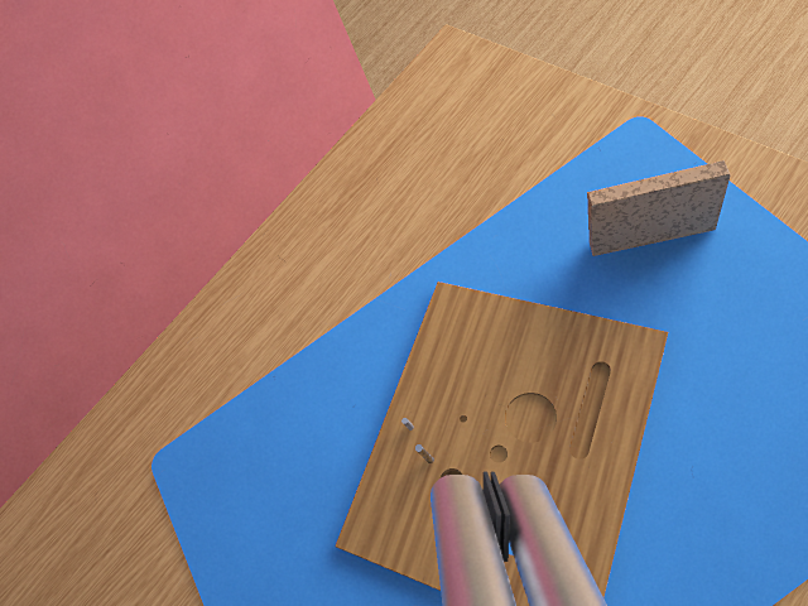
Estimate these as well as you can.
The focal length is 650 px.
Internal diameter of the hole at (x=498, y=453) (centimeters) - 1.2 centimetres
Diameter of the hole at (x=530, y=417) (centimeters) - 3.6 centimetres
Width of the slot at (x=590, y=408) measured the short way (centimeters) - 1.3 centimetres
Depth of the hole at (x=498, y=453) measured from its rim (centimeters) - 0.3 centimetres
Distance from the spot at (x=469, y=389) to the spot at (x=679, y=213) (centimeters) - 19.5 centimetres
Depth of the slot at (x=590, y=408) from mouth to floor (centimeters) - 0.4 centimetres
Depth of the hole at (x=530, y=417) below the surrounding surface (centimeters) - 0.3 centimetres
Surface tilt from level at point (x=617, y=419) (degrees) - 0 deg
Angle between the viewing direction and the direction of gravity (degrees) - 31 deg
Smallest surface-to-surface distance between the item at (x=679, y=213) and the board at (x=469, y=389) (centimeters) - 5.2 centimetres
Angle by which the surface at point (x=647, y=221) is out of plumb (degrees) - 0 deg
